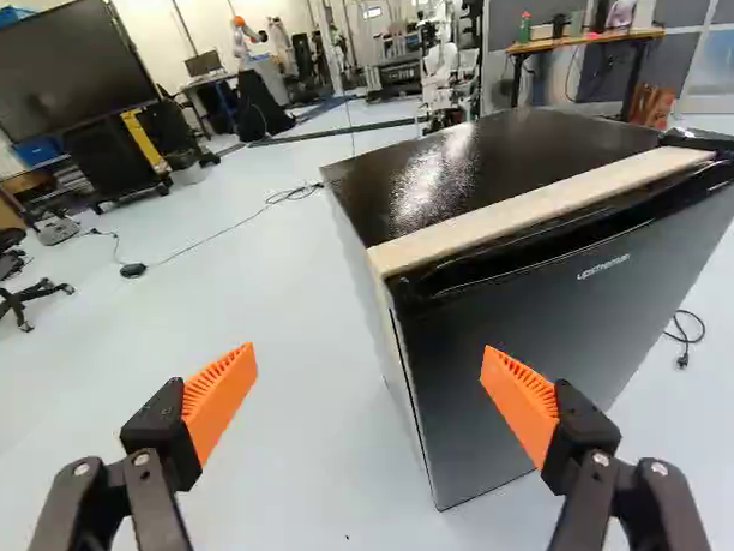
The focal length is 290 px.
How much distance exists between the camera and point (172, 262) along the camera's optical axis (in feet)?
7.10

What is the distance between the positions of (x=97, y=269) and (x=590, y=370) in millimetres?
3183

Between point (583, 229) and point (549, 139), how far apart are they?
239mm

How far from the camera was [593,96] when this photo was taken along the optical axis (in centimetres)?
266.0

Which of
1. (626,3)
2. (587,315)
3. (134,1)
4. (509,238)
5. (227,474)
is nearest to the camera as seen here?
(509,238)

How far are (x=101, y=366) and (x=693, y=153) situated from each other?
2137 millimetres

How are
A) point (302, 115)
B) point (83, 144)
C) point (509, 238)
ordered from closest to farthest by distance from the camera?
point (509, 238), point (83, 144), point (302, 115)

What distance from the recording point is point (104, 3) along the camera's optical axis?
2.19 meters

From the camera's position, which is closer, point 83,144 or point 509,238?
point 509,238

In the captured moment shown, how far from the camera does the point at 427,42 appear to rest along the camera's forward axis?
2.30m

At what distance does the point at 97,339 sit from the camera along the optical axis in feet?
5.30

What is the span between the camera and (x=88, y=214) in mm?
3759

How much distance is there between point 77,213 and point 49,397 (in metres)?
3.71

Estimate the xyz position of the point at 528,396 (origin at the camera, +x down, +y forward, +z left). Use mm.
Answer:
(56, 127, -74)

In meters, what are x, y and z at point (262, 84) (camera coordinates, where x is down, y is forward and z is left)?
(-2.924, 4.538, 1.602)

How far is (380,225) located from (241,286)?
157.5 cm

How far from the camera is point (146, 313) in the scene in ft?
5.59

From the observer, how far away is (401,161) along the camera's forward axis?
50.7cm

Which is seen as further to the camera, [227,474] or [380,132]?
[380,132]

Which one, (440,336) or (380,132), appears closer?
(440,336)

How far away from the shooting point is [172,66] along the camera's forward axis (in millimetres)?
4562

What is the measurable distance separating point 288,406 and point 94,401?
0.96 meters

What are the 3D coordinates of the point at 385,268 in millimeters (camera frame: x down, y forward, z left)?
(-6, 284, -19)
